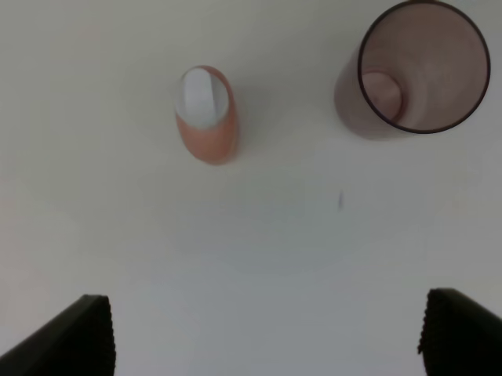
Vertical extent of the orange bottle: 11.5 centimetres
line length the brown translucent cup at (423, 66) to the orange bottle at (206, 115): 15.0 centimetres
